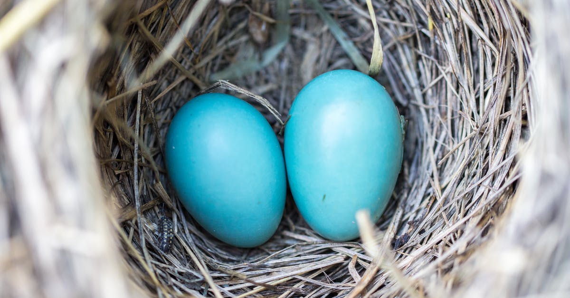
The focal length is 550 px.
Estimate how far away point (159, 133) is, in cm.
10.2
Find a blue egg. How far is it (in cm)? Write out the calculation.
Position in the image: (342, 152)
Endpoints: (336, 239), (347, 70)
Apparent span = √((347 − 336)² + (239 − 70)²) = 169 px
Physical span ≈ 2.9 cm
Depth = focal length × physical span ÷ apparent span = 550 × 2.9 ÷ 169 = 9.4 cm
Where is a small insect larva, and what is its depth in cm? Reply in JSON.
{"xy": [165, 234], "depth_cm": 9.6}
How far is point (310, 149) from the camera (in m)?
0.093
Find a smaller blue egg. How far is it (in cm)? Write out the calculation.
Position in the image: (227, 168)
Endpoints: (196, 96), (258, 245)
Apparent span = √((258 − 196)² + (245 − 96)²) = 161 px
Physical span ≈ 2.7 cm
Depth = focal length × physical span ÷ apparent span = 550 × 2.7 ÷ 161 = 9.2 cm
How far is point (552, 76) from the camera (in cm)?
7.3
